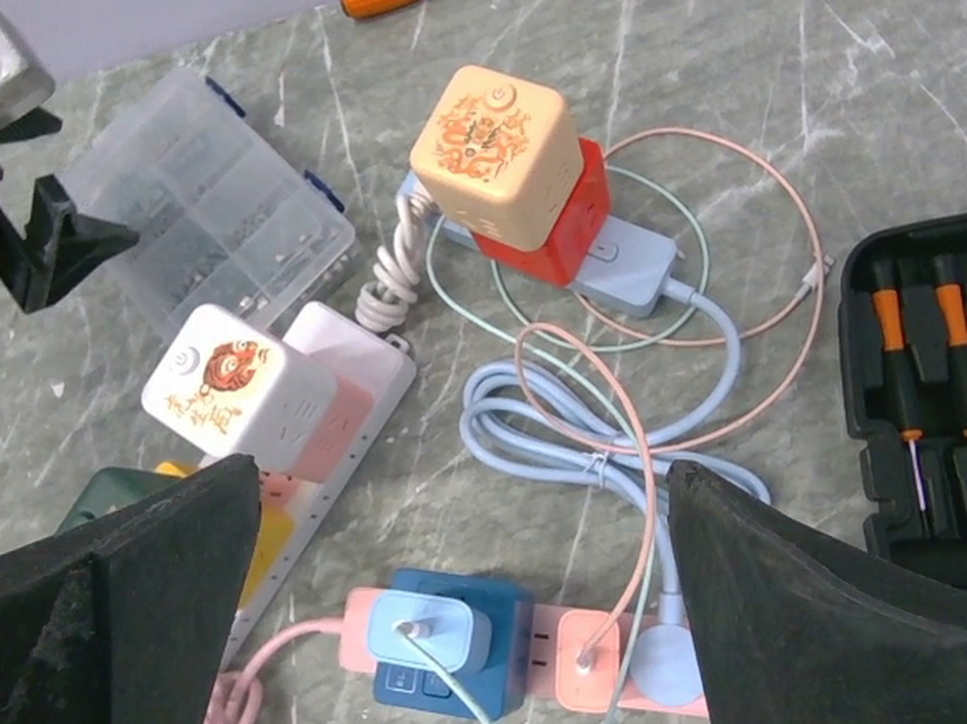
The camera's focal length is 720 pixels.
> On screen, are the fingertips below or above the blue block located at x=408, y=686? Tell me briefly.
In the image, the fingertips are above the blue block located at x=408, y=686.
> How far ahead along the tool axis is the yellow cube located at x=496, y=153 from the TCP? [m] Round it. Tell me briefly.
0.19 meters from the fingertips.
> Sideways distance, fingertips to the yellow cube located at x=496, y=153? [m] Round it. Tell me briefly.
From here, 0.01 meters right.
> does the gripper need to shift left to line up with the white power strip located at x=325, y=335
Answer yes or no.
yes
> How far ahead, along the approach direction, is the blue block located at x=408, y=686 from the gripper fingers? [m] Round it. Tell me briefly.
Something like 0.02 meters.
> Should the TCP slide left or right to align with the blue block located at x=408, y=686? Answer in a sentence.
Pretty sure it's left.
